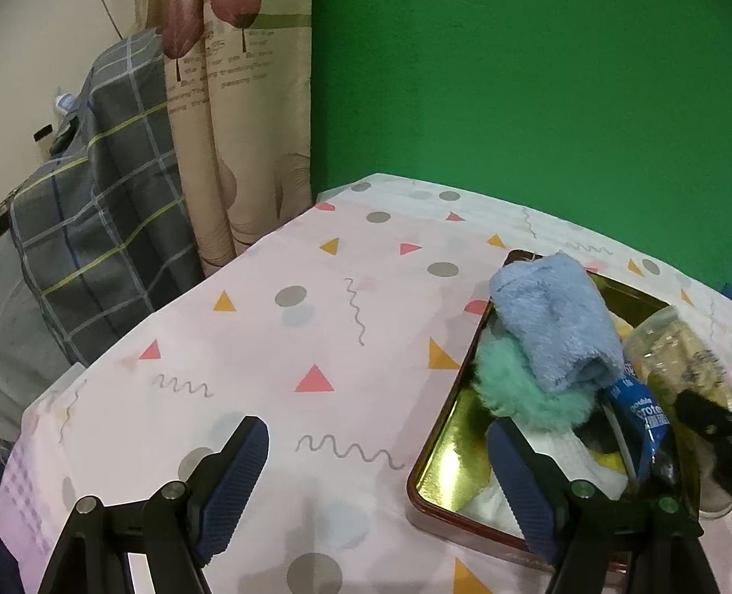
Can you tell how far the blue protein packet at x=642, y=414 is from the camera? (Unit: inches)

Around 5.0 inches

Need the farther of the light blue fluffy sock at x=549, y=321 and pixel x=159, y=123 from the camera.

Pixel x=159, y=123

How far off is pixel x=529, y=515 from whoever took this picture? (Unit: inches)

Around 2.7 inches

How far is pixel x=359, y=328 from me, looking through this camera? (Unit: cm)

Around 28.1 centimetres

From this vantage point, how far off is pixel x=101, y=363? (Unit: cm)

Around 26.5 centimetres

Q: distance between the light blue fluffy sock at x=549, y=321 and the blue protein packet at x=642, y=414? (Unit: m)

Around 0.077 metres

